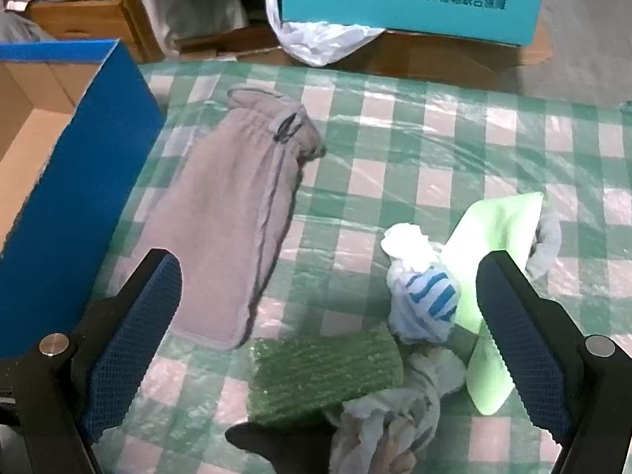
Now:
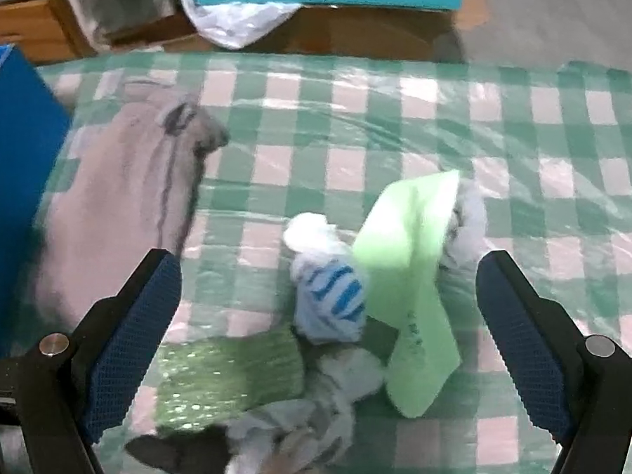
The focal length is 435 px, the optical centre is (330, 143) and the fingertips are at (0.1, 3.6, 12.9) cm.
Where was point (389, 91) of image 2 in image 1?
[475, 118]
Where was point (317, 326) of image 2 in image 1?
[412, 327]
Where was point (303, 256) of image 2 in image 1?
[401, 262]
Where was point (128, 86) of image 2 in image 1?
[237, 92]
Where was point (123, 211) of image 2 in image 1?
[230, 210]
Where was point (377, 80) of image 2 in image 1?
[465, 107]
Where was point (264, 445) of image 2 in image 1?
[379, 427]
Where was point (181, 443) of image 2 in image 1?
[282, 430]
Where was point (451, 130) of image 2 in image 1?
[528, 157]
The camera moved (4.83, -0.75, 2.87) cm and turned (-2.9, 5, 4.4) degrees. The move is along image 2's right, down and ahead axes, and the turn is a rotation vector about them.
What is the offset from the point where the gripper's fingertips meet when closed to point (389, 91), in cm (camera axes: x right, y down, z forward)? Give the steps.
Same point in image 1: (475, 118)
Lens distortion: too large to triangulate
Depth ≈ 37.3 cm
Right of the camera = (x − centre x) × depth / focal length = (389 − 330) × 37.3 / 435 = 5.1 cm
Down from the camera = (y − centre y) × depth / focal length = (91 − 143) × 37.3 / 435 = -4.5 cm
From the fingertips = (right, down, depth) − fingertips = (5.1, -4.5, 37.3) − (0.1, 3.6, 12.9) = (5.0, -8.1, 24.4) cm
Would closing now pinch that exact spot? no
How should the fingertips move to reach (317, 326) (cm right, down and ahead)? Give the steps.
Same point in image 1: (412, 327)
Lens distortion: too large to triangulate
Depth ≈ 25.8 cm
Right of the camera ≈ -0.8 cm
Down from the camera ≈ 11.6 cm
From the fingertips = (right, down, depth) − fingertips = (-0.8, 11.6, 25.8) − (0.1, 3.6, 12.9) = (-0.9, 8.0, 12.9) cm
Would closing now pinch that exact spot? no
